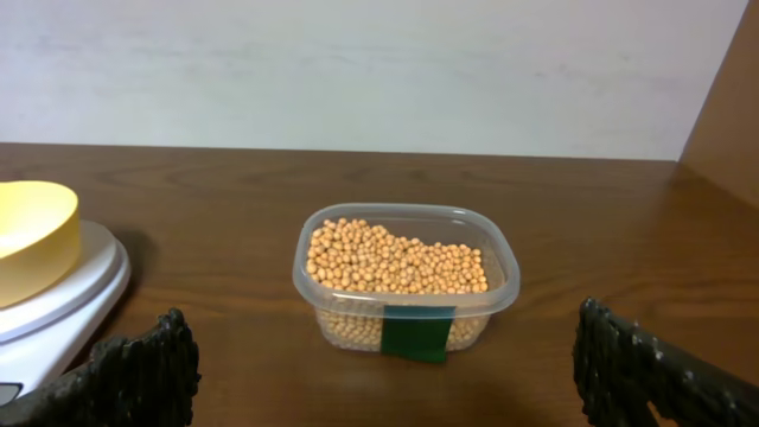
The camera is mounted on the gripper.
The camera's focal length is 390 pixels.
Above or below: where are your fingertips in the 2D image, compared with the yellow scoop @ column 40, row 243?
below
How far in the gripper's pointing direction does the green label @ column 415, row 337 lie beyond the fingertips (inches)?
about 5.4 inches
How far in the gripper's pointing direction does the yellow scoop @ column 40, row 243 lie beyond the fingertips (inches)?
about 6.0 inches
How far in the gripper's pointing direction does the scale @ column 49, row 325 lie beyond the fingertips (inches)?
about 5.4 inches
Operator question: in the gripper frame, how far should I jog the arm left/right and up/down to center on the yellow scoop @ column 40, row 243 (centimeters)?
left by 22.7 centimeters, down by 5.6 centimeters
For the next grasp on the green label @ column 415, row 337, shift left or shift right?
right
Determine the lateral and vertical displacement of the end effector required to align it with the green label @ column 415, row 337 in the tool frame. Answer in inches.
right by 1.1 inches, down by 4.8 inches
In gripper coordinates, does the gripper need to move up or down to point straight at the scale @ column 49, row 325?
down
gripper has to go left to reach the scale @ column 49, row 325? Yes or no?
yes
